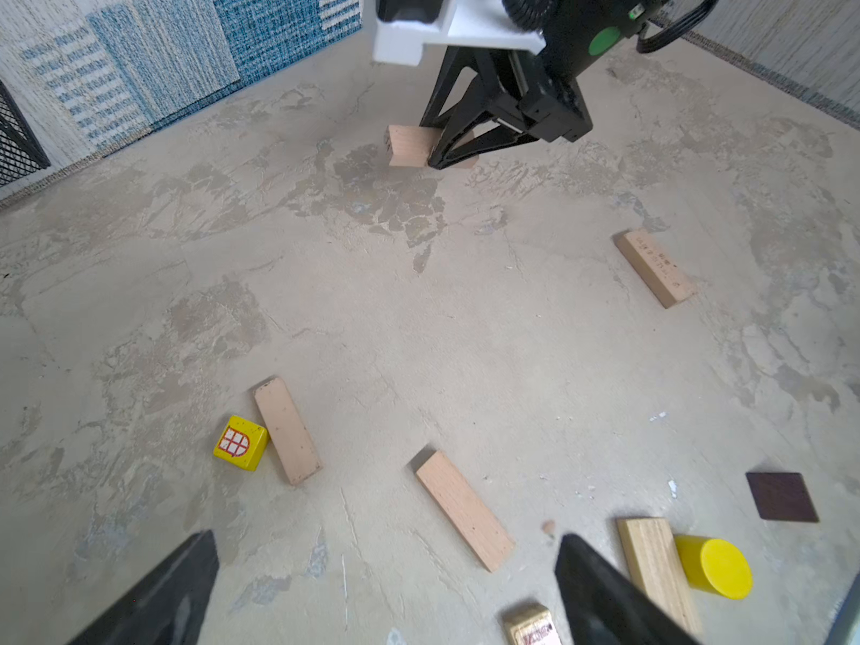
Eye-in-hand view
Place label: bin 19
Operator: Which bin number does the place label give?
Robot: Bin 19
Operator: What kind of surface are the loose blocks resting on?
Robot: A mottled, worn grey-beige floor
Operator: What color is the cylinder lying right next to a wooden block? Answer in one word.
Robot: Yellow
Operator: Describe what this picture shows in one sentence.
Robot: A robot gripper holds a wooden block above a scene of scattered wooden blocks and a few small colored pieces, with patterned rugs at the edges.
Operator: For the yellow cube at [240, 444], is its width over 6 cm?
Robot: no
